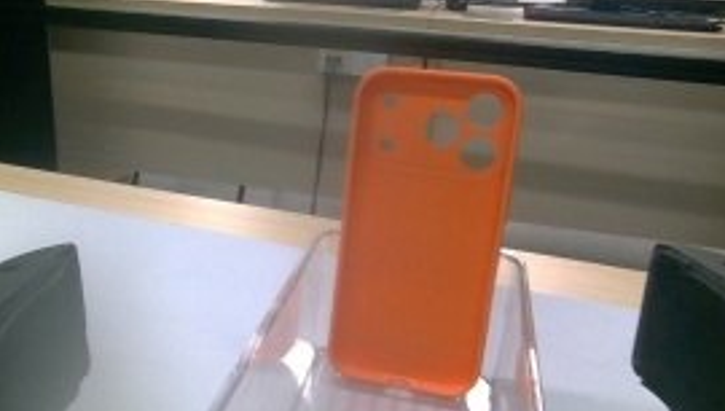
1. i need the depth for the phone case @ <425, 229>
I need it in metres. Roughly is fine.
about 0.28 m
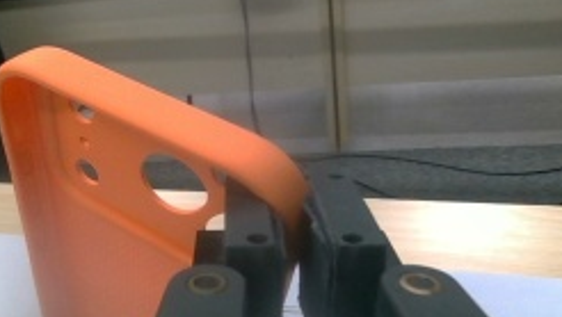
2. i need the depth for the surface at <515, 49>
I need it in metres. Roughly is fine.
about 1.39 m
